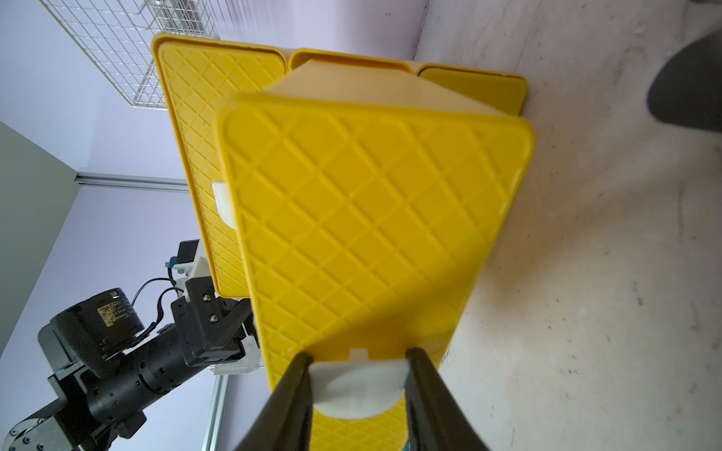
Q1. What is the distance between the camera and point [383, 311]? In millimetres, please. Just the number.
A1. 83

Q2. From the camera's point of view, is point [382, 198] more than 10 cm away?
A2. No

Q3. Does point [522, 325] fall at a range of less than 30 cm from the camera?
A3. Yes

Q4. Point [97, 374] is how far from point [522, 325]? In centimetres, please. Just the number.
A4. 37.4

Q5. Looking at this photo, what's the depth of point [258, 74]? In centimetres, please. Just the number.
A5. 14.8

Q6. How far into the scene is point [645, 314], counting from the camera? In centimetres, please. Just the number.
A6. 9.8

